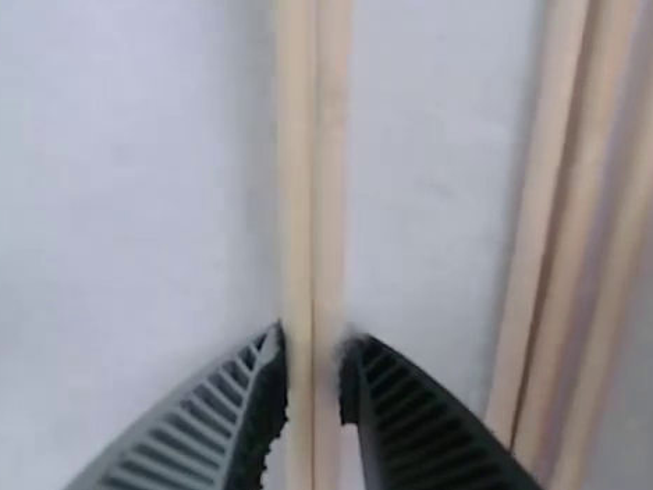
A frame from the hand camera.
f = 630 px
### In this picture, how far from the camera is the surface at x=481, y=462? Roughly is fine.
0.09 m

### What is the distance between the surface at x=533, y=116 and the surface at x=481, y=462, measured point to point? Roughly is fine.
0.07 m

### How far off is the surface at x=513, y=333 from whoever took this picture? Roughly is fine.
0.13 m

### How far back from the lens is the surface at x=533, y=116? Roughly is fine.
0.12 m

### The surface at x=577, y=301 is how far from the surface at x=274, y=394? Roughly is fine.
0.07 m

### Checking: how far is the surface at x=4, y=222 from the surface at x=442, y=183? Roughly is fine.
0.09 m

### Tell me the distance from the camera to the surface at x=442, y=183. Roughly is fine.
0.13 m

